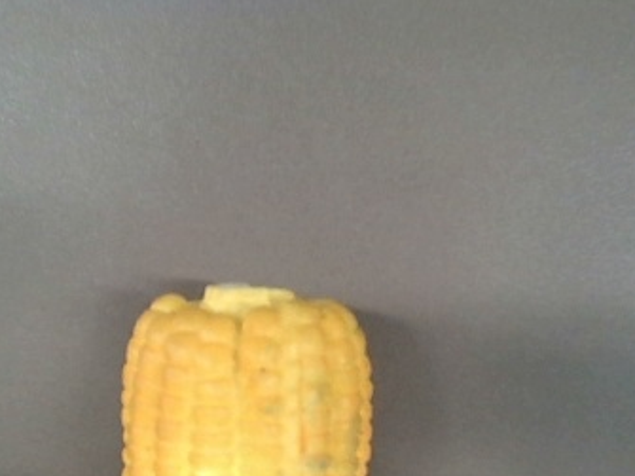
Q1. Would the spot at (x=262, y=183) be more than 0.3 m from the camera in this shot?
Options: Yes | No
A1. No

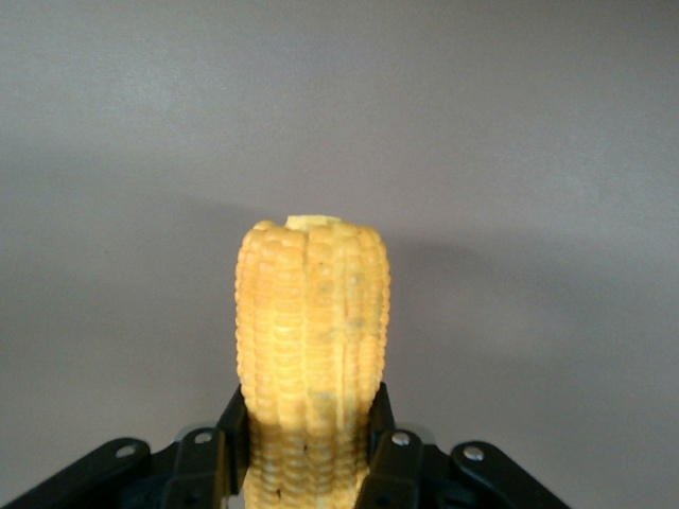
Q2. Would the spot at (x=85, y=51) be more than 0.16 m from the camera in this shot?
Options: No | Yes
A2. Yes

